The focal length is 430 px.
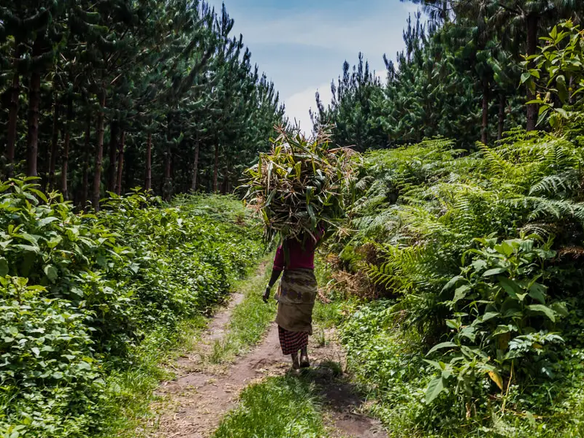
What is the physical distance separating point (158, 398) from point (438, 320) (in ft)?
9.54

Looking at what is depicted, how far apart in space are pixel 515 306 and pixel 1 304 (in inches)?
171

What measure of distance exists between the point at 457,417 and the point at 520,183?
2.53 meters

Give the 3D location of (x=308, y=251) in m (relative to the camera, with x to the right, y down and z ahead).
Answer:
(0.19, 0.39, 5.06)

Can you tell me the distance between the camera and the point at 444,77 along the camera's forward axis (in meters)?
24.4

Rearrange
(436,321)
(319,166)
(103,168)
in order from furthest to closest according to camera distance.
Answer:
(103,168), (319,166), (436,321)

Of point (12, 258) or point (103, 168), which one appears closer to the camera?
point (12, 258)

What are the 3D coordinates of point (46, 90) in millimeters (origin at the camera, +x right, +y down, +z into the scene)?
(-8590, -4505, 14928)

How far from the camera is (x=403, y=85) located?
3355 cm

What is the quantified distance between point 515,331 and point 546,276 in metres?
0.62

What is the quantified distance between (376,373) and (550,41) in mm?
4442

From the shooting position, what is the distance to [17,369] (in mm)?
3377

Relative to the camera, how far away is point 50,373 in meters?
3.47

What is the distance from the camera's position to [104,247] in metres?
5.68

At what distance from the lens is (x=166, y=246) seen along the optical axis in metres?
8.78

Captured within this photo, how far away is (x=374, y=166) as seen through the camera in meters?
8.79

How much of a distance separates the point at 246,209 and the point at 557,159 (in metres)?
3.55

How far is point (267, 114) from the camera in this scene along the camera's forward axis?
42.4 meters

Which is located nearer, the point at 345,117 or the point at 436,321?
the point at 436,321

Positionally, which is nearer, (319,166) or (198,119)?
(319,166)

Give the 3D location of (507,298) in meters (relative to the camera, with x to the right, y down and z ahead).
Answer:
(1.76, 0.65, 3.47)

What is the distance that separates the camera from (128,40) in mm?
13696

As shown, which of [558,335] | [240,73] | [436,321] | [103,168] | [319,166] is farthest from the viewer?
[240,73]
